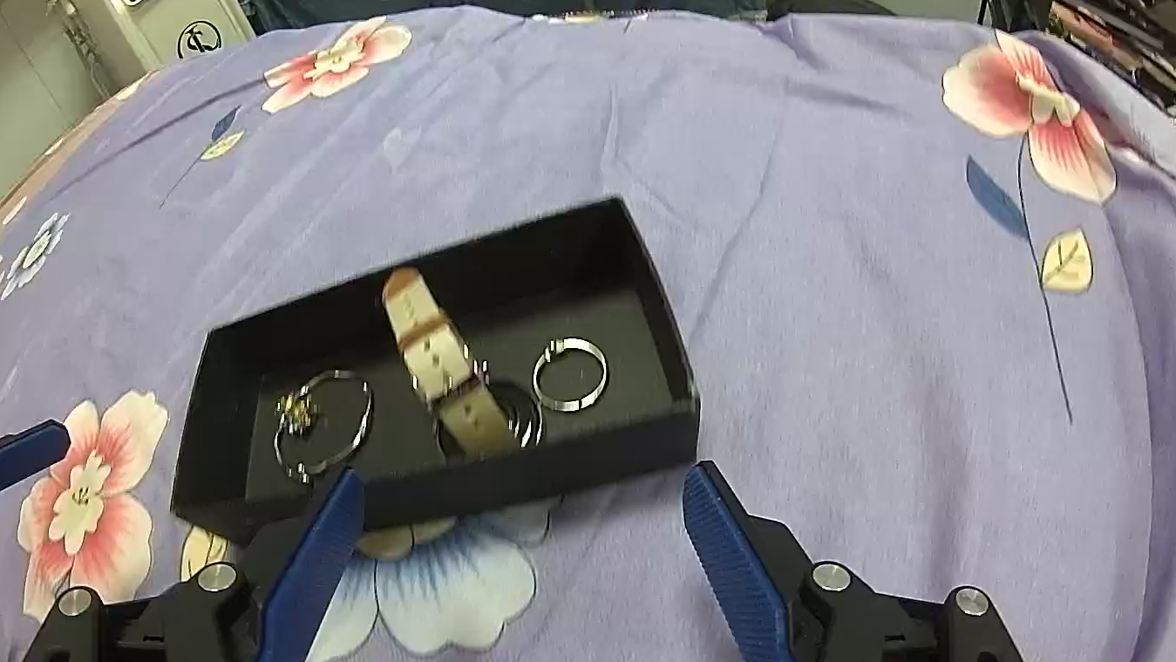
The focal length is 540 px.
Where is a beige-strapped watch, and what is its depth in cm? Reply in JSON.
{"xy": [452, 382], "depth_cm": 15.4}
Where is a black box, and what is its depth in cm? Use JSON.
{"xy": [573, 272], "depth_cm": 22.3}
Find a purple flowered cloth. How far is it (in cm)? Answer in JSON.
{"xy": [950, 316], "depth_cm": 16.0}
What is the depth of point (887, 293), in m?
0.18
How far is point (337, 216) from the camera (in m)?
0.31
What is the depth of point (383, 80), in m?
0.41
